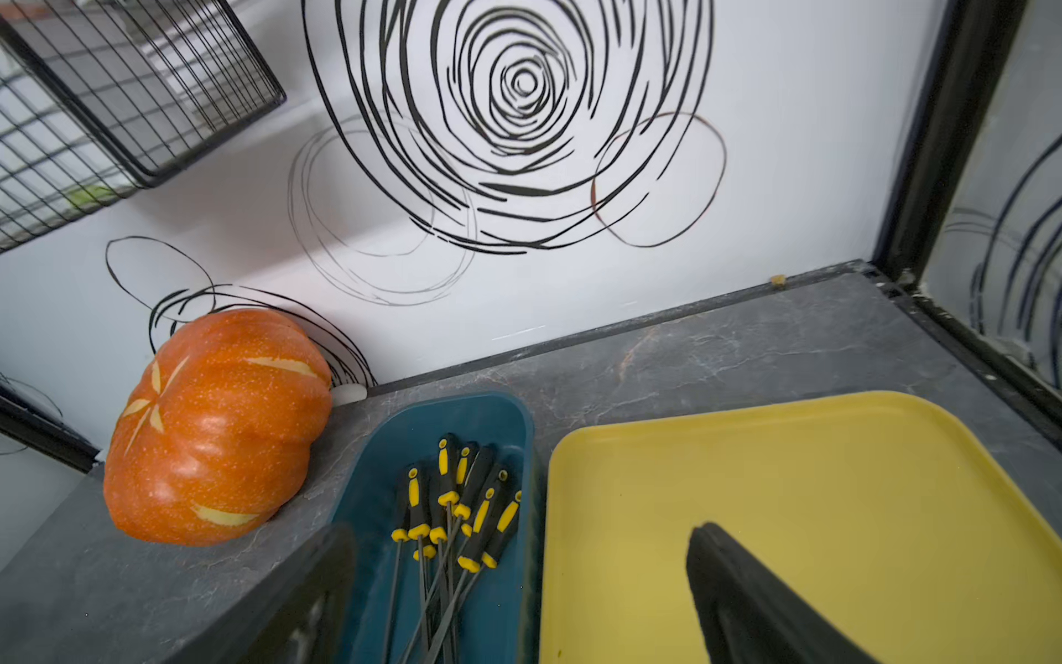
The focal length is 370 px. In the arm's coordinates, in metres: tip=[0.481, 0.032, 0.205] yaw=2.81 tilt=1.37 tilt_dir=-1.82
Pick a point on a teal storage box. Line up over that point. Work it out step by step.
Teal storage box: pixel (373, 495)
Where the gripper would land: below the picture
Gap right in the picture: about -0.206 m
Gap up in the picture: about 0.130 m
Picture right, in the arm's axes = (cos(yaw), sin(yaw)) = (cos(2.81), sin(2.81)) = (-0.946, 0.326)
Picture up, in the arm's axes = (-sin(yaw), cos(yaw)) = (-0.326, -0.946)
Move = gap right * picture right + gap up * picture up = -0.206 * (-0.946, 0.326) + 0.130 * (-0.326, -0.946) = (0.152, -0.190) m
Target = tip + move = (0.481, 0.032) + (0.152, -0.190) = (0.633, -0.158) m
Length of the move = sqrt(0.152^2 + (-0.190)^2) = 0.243 m
Lined up to begin with (within 0.02 m)? 0.243 >= 0.02, so no
